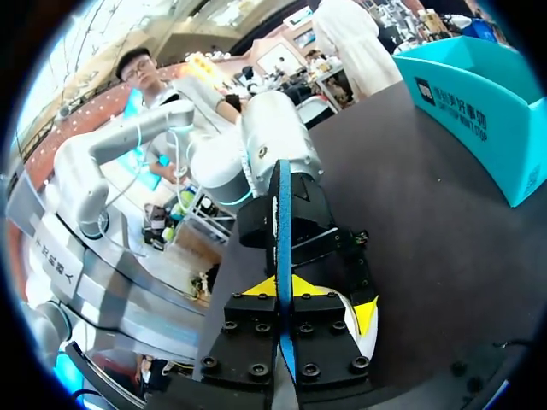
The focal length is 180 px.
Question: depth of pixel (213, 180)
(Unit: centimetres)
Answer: 27 cm.

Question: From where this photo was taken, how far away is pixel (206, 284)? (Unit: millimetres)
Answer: 1834 mm.

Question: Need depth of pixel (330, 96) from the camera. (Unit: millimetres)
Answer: 1941 mm.

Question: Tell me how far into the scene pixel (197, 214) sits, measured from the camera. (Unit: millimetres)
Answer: 1805 mm.

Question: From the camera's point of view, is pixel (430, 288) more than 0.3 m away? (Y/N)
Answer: N.

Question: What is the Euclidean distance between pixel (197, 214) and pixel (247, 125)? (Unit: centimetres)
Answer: 181 cm.

